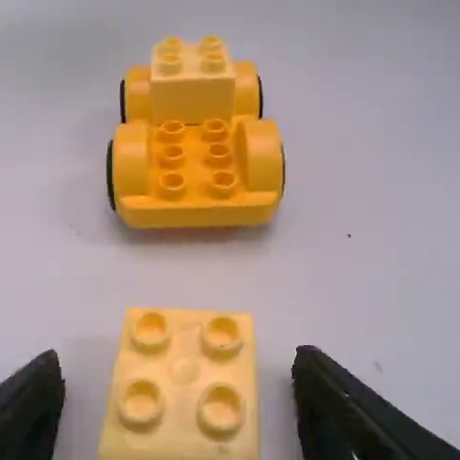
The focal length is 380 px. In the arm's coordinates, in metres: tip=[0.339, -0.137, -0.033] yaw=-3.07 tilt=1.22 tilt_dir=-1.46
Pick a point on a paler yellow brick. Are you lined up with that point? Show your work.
Paler yellow brick: pixel (193, 96)
Where the gripper would land if it went straight down: (178, 369)
Offset right in the picture ~ 0.009 m
Offset up in the picture ~ 0.092 m
Picture right, in the arm's axes = (cos(yaw), sin(yaw)) = (cos(-3.07), sin(-3.07)) = (-0.997, -0.072)
Picture up, in the arm's axes = (-sin(yaw), cos(yaw)) = (0.072, -0.997)
Move = offset right * picture right + offset up * picture up = 0.009 * (-0.997, -0.072) + 0.092 * (0.072, -0.997) = (-0.002, -0.092) m
Target = tip + move = (0.339, -0.137) + (-0.002, -0.092) = (0.337, -0.229) m
Length of the move = sqrt((-0.002)**2 + (-0.092)**2) = 0.092 m
Lined up (within 0.02 m)? 0.092 >= 0.02, so no
